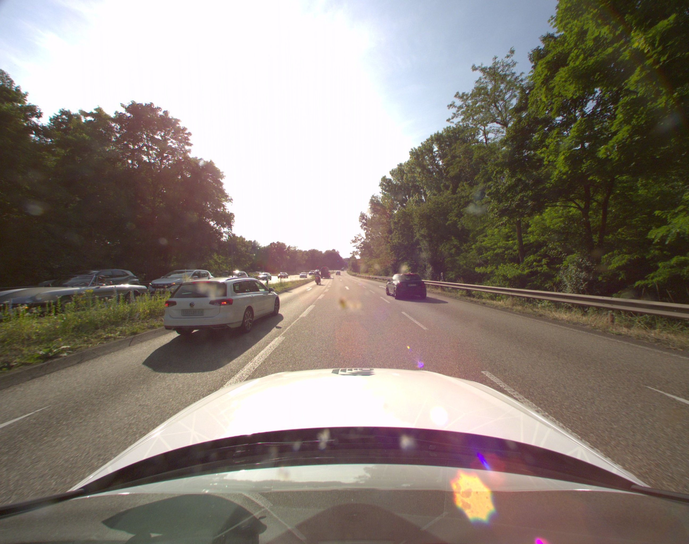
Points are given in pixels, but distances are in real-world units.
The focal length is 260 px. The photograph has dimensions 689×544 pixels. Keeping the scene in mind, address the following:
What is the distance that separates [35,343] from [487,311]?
11.9m

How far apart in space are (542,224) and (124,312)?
25.1 meters

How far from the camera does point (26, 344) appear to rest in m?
4.78

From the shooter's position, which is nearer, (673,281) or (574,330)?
(574,330)

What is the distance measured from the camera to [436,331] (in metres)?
6.45

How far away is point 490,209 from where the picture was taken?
437 inches

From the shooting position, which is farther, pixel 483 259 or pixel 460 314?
pixel 483 259

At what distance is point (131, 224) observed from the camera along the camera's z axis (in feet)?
83.6

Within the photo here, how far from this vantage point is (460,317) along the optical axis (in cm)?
848

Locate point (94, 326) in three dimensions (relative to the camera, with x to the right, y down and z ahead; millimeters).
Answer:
(-6023, 1295, 6086)

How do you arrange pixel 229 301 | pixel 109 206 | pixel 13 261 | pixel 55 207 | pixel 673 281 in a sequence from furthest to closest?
pixel 109 206 > pixel 55 207 > pixel 13 261 > pixel 673 281 > pixel 229 301

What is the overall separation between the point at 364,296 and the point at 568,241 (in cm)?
1049

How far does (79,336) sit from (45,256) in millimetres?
22121

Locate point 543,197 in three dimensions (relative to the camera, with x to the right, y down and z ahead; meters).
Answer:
(7.54, -2.80, 10.02)

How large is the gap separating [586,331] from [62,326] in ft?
39.4

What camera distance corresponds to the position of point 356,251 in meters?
68.0

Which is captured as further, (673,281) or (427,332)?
(673,281)

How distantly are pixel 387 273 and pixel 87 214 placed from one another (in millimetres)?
43096

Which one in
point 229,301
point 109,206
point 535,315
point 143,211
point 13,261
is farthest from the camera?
point 143,211

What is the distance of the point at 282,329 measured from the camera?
7.04 m

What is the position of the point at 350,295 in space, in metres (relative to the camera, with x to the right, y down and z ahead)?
(0.08, 1.64, 17.09)

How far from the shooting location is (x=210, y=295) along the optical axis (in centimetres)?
545

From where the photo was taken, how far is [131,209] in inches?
1025
